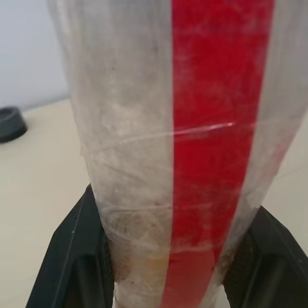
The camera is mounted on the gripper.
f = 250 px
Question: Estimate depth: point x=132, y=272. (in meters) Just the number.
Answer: 0.065

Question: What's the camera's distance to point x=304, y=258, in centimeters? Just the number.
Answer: 6.5

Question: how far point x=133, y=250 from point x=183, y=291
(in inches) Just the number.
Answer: 0.8

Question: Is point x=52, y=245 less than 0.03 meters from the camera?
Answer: No.

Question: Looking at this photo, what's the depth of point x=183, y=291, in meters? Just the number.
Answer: 0.067

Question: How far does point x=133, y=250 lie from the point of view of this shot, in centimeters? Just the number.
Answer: 6.1

